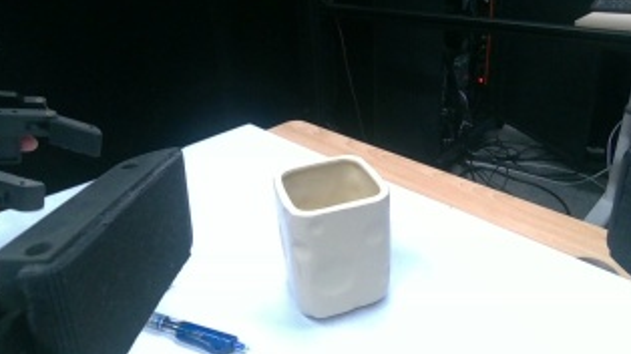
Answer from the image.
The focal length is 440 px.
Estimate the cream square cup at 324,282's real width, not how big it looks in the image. 82 mm
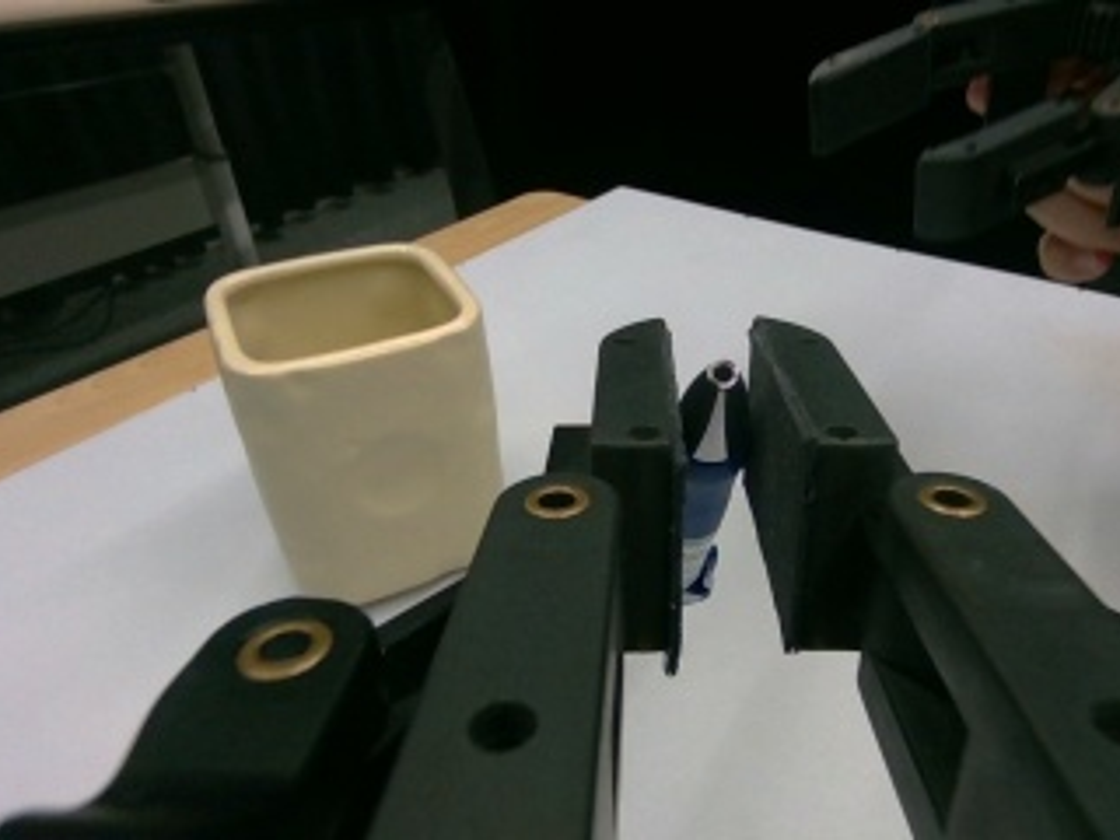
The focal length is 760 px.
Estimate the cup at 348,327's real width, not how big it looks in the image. 78 mm
